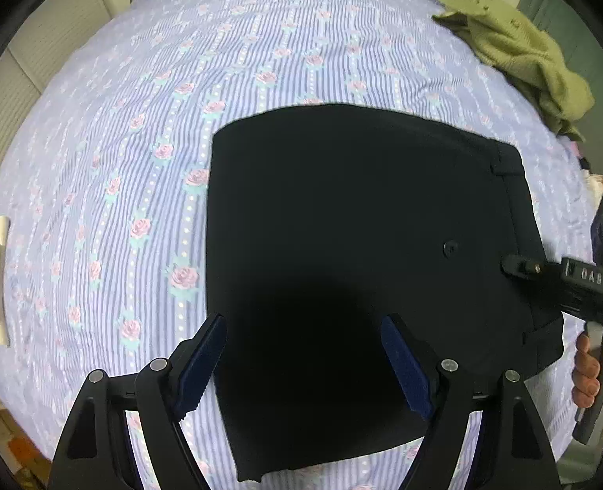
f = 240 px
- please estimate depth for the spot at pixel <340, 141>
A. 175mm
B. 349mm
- A. 175mm
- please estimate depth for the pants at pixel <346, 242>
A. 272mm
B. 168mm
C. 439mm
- B. 168mm
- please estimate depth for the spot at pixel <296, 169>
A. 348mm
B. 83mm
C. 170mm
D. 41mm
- C. 170mm
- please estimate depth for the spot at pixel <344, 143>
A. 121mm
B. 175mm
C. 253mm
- B. 175mm
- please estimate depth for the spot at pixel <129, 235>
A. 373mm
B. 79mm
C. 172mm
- C. 172mm
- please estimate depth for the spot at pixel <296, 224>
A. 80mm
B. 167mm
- B. 167mm
